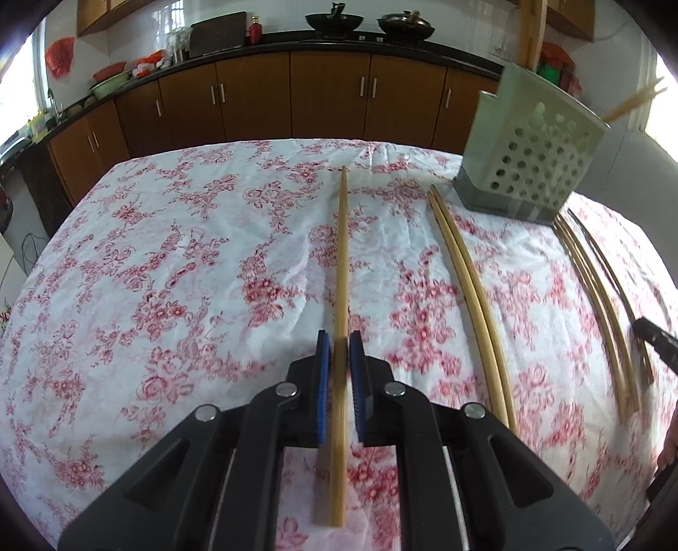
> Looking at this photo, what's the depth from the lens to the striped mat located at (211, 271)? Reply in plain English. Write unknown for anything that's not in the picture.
unknown
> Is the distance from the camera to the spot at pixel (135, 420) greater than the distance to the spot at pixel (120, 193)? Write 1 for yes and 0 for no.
0
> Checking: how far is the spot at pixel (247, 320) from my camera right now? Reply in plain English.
Looks like 13.6 cm.
